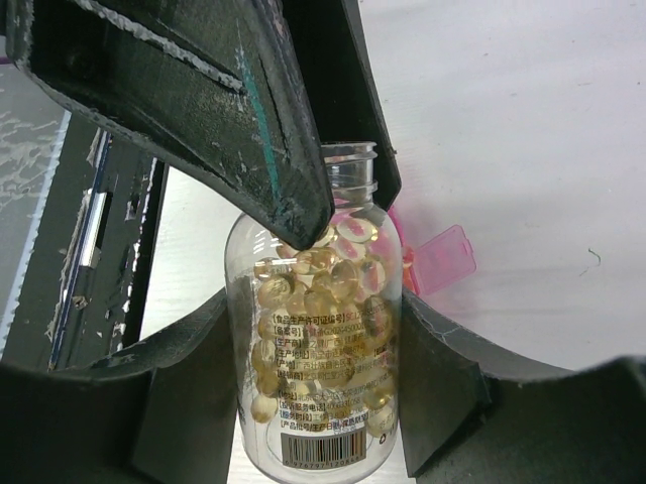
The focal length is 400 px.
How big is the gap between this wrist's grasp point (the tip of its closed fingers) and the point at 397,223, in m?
0.12

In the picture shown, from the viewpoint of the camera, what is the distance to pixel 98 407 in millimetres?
33

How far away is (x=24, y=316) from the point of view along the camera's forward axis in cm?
32.4

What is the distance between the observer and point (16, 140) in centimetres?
41.4

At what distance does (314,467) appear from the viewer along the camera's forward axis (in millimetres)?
103

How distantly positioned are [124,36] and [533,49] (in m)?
0.29

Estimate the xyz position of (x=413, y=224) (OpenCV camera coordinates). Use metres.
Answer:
(0.060, -0.013, 0.263)

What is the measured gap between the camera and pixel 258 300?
102 millimetres

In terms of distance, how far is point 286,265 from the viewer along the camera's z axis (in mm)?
99

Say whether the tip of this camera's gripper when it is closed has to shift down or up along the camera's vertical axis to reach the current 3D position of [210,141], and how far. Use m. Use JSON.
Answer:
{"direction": "up", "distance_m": 0.040}

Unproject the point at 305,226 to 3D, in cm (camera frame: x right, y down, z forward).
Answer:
(-0.4, -0.4, 8.6)

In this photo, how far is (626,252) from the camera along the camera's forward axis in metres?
0.22

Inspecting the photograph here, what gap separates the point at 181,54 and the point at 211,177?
2.7 centimetres

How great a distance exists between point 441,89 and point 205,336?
27.2 centimetres

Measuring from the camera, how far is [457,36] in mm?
307

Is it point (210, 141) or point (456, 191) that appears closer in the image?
point (210, 141)

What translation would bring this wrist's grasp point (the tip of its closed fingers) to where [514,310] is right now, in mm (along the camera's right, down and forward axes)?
(113, 22, 78)

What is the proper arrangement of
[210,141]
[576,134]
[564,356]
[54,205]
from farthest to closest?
[54,205], [576,134], [564,356], [210,141]

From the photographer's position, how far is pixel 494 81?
0.933ft

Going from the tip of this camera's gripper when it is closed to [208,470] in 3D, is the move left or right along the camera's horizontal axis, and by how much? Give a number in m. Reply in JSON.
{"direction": "left", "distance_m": 0.017}

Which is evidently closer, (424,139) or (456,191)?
(456,191)

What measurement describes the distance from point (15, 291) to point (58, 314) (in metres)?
0.06

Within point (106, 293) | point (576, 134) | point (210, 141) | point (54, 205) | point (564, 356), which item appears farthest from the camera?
point (54, 205)

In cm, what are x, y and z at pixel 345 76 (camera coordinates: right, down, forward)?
(0.6, -4.7, 11.1)

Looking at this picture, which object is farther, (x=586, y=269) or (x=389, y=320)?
(x=586, y=269)

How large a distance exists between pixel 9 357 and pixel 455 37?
43.7 centimetres

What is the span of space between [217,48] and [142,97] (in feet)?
0.08
